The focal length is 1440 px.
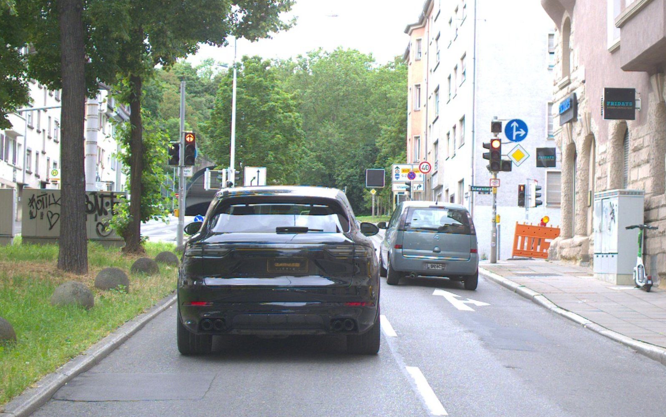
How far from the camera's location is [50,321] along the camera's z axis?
1422 cm

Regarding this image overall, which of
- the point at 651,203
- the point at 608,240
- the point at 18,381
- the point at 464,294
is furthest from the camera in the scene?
the point at 608,240

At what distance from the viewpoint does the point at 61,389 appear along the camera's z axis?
36.3 ft

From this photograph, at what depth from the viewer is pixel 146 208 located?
30.1 metres

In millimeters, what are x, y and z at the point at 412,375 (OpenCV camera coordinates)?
(701, 1460, 12654)

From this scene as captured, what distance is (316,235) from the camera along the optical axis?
13.2 meters

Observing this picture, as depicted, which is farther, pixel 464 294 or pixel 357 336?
pixel 464 294

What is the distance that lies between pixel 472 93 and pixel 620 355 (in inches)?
1863

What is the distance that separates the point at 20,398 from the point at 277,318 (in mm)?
3271

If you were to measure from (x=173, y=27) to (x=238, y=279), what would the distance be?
15391 mm

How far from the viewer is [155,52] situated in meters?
27.7

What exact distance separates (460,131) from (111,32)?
4537 cm

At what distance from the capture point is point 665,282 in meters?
24.8

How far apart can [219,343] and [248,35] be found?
16373mm

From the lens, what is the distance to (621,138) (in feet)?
102

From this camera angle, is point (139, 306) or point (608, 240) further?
point (608, 240)

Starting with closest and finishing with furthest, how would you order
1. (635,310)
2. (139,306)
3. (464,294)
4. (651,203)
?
(139,306) → (635,310) → (464,294) → (651,203)

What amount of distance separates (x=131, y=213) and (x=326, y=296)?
1990 cm

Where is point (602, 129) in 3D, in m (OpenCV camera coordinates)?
(6.25, -1.82, 33.32)

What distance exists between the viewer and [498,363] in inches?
563

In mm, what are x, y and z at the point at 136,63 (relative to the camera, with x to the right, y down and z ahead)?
(-3822, -2809, 28052)

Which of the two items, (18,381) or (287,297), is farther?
(287,297)

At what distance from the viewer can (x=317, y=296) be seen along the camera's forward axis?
13.1 meters
